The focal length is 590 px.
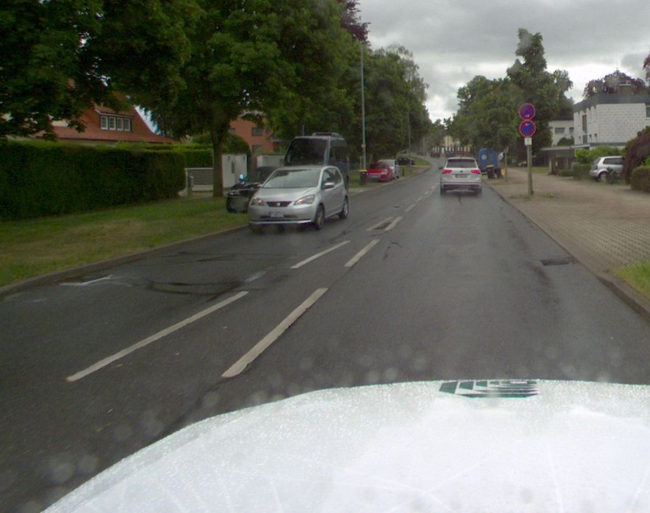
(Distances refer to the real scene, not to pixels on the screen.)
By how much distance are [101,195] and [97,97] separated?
10722 mm

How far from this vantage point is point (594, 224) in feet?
37.7

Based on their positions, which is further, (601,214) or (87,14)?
(601,214)

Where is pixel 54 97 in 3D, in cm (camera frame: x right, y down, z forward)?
(-426, -267, 1097)

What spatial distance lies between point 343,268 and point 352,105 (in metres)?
28.7

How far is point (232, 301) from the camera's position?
24.4 feet

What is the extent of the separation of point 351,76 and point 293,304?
118 ft

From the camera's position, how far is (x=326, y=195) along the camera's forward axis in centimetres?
1466

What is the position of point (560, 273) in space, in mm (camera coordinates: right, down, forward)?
(3066, 268, 7408)

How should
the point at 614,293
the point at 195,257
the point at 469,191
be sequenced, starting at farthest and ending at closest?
1. the point at 469,191
2. the point at 195,257
3. the point at 614,293

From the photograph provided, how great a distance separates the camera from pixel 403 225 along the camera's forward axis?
544 inches

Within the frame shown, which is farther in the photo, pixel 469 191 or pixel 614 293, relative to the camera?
pixel 469 191

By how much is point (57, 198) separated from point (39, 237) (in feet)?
25.5

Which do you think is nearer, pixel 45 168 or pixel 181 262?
pixel 181 262

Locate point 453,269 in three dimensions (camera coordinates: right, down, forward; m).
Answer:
(1.78, 0.19, 8.11)

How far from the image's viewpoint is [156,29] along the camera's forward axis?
12282 mm

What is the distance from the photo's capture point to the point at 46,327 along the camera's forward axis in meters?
7.02

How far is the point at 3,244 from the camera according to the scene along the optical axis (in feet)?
44.6

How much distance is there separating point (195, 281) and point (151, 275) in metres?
1.17

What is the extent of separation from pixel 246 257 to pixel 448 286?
4475mm

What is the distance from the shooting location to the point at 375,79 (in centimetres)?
4133

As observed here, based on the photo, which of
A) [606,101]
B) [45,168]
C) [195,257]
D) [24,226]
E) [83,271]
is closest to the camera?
[83,271]

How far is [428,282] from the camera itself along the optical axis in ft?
24.4
